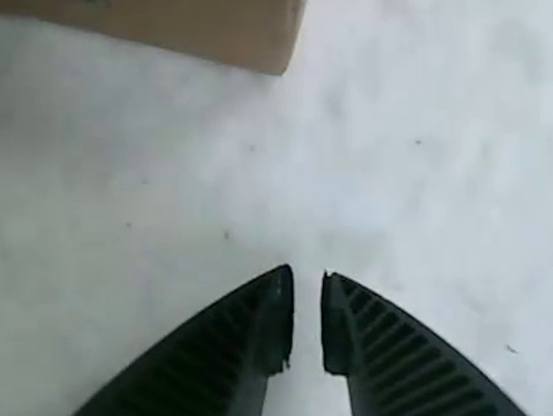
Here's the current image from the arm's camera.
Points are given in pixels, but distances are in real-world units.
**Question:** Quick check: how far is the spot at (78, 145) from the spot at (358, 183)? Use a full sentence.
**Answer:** From the spot at (78, 145) to the spot at (358, 183) it is 8.3 cm.

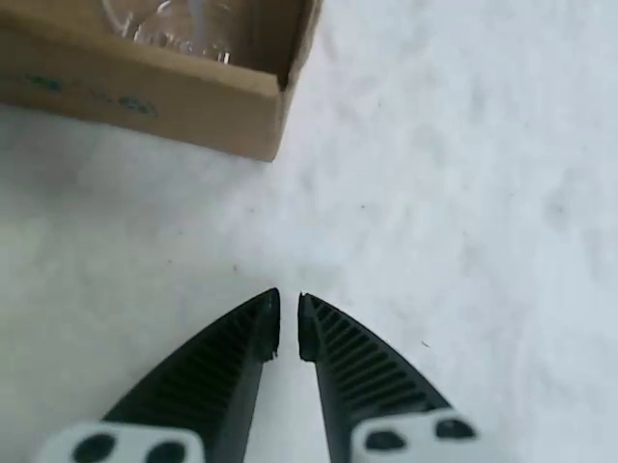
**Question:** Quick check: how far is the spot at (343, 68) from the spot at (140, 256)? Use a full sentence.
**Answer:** From the spot at (343, 68) to the spot at (140, 256) it is 12.8 cm.

